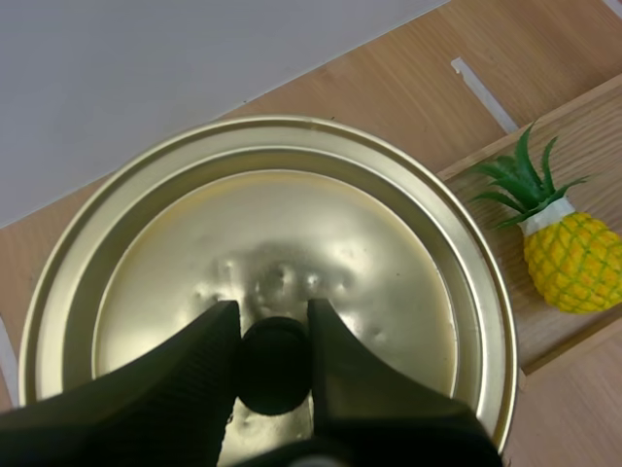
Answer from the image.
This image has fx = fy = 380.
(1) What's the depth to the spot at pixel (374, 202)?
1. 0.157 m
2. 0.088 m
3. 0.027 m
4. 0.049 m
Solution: 1. 0.157 m
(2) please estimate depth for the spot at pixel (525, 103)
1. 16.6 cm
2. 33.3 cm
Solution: 2. 33.3 cm
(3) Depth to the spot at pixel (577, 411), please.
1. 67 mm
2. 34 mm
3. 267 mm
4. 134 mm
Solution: 3. 267 mm
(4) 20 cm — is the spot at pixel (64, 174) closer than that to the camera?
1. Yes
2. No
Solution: 2. No
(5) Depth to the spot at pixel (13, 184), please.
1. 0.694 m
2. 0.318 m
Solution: 2. 0.318 m
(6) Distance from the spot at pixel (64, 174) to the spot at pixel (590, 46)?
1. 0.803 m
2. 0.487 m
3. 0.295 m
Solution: 2. 0.487 m
